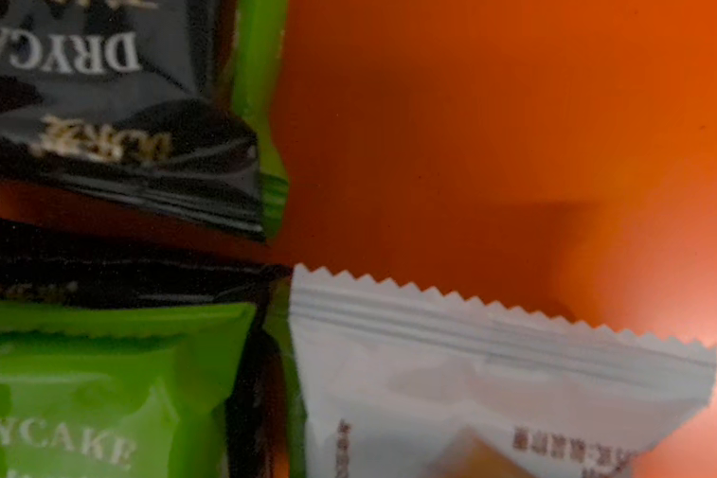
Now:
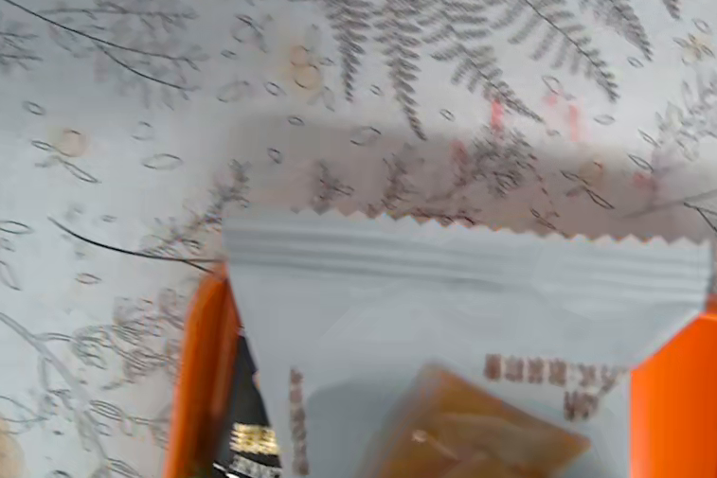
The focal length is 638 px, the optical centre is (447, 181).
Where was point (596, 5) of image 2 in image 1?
out of view
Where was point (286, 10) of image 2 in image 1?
out of view
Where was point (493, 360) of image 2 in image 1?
moved
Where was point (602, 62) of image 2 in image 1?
out of view
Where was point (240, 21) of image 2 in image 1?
out of view
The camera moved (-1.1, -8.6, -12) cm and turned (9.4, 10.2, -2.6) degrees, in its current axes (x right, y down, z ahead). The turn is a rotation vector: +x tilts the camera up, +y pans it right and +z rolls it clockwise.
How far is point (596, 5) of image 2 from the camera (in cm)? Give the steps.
Match in image 1: out of view, so can't triangulate
Depth by eye: about 23.0 cm
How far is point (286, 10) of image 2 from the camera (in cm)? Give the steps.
Match in image 1: out of view, so can't triangulate
Depth by eye: about 21.5 cm
